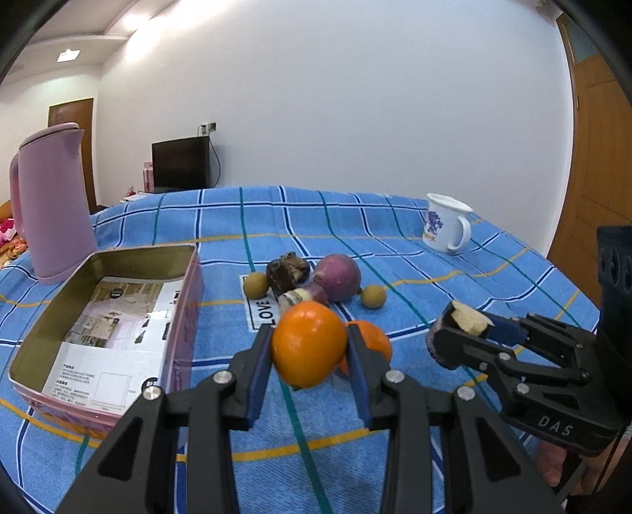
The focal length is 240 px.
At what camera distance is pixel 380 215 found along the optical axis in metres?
0.472

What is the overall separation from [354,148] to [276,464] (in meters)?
1.446

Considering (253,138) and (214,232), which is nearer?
(214,232)

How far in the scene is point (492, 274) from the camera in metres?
0.351

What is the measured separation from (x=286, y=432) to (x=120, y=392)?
12.8cm

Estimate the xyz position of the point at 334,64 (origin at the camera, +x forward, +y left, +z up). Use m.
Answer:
(1.052, -0.150, 1.239)

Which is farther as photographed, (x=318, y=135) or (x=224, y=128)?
(x=224, y=128)

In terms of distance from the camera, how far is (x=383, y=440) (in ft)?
0.401

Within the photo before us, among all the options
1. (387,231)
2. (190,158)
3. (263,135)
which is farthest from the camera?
(190,158)

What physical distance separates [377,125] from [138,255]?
135.1 centimetres

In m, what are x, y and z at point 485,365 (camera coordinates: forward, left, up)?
(0.098, -0.096, -0.052)

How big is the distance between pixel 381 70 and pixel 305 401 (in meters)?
1.536

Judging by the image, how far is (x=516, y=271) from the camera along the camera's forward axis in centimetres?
33.0

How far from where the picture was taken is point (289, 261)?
0.907 feet

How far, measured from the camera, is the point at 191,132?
1.620 meters

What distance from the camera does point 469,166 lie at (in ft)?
3.377

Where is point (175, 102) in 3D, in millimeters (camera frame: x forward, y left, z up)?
(1541, 1221, 1528)

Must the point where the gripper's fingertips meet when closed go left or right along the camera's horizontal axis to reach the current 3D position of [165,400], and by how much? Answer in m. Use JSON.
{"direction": "left", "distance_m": 0.049}

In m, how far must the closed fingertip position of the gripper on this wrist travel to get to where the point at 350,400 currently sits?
0.068

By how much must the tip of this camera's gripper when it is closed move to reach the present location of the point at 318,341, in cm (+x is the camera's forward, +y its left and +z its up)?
(-3.3, -0.4, 0.5)

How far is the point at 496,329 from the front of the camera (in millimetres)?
132

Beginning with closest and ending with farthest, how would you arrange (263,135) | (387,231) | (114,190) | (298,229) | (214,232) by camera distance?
(214,232)
(298,229)
(387,231)
(263,135)
(114,190)

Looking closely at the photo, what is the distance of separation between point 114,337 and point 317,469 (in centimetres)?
20.4

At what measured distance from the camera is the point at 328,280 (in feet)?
0.769

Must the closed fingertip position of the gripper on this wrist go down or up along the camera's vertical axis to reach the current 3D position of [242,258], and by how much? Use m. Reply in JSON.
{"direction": "up", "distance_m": 0.051}

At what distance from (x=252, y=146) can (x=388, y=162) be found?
0.922 meters

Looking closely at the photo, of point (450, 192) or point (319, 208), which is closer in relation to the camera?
point (319, 208)
